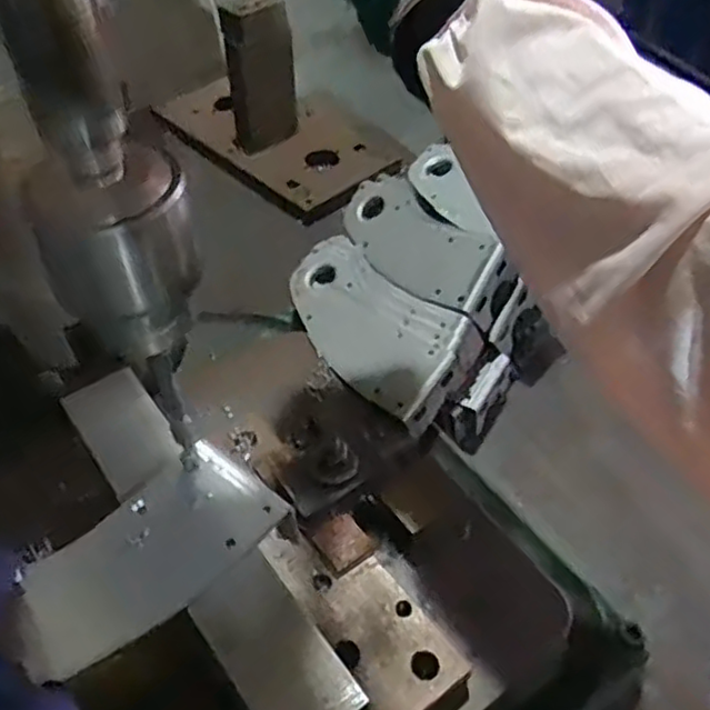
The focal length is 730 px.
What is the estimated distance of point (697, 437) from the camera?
0.814 ft

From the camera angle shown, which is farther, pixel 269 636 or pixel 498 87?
pixel 269 636

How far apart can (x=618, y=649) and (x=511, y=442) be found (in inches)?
7.31

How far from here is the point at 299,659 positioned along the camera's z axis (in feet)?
0.971

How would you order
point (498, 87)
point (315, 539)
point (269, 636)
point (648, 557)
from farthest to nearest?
point (648, 557)
point (315, 539)
point (269, 636)
point (498, 87)

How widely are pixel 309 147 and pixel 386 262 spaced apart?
1.004 feet

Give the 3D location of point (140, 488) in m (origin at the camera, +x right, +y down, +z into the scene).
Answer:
(-0.101, 0.063, 0.346)

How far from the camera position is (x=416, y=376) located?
518 mm

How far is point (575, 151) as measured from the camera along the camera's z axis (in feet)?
0.801

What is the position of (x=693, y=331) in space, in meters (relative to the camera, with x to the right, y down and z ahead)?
(0.110, -0.008, 0.236)

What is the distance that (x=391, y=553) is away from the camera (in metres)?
0.453

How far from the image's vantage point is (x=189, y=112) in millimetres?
900

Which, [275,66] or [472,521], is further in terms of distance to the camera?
[275,66]

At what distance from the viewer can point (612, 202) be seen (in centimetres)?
23.8

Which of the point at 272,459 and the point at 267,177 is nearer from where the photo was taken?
the point at 272,459

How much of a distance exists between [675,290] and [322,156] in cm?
64.9

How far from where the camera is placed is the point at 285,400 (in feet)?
1.748

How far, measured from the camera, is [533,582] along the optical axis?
0.445m

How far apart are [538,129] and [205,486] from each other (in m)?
0.215

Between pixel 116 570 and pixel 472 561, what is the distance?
22.4cm

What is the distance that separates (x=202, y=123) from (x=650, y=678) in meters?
0.742

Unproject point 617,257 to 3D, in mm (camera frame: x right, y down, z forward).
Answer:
(88, -33, 244)

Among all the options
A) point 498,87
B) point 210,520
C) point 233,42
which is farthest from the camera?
point 233,42
